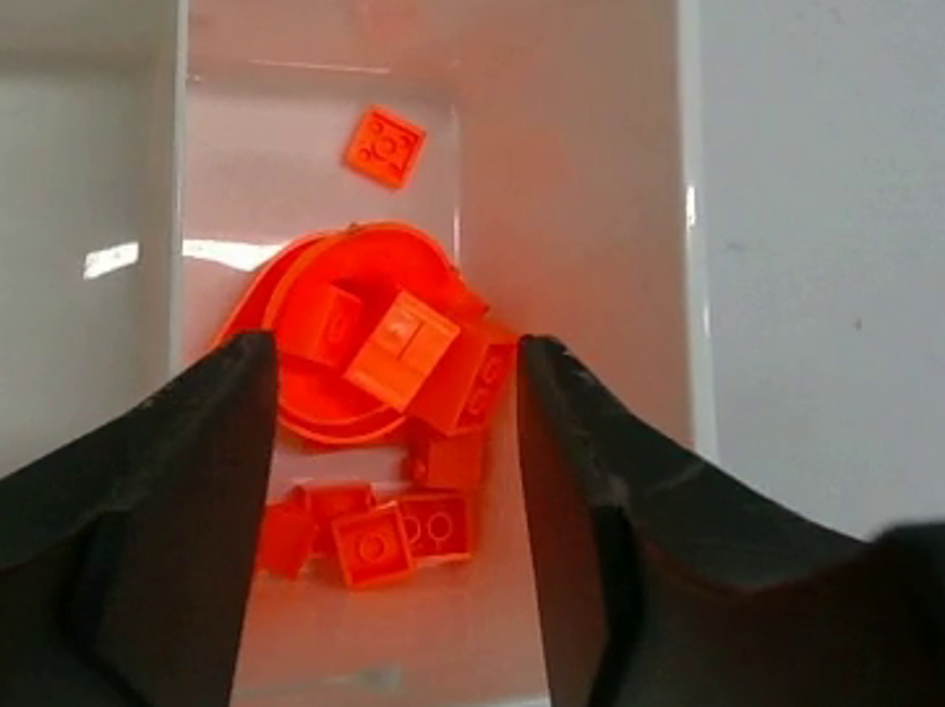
Question: would the gripper's fingertips end up short of the gripped orange-red lego near (382, 152) after going 6 centimeters forward?
Answer: yes

Question: Could you check whether the gripper is right or left of the gripped orange-red lego near (382, 152) in this image?
Answer: right

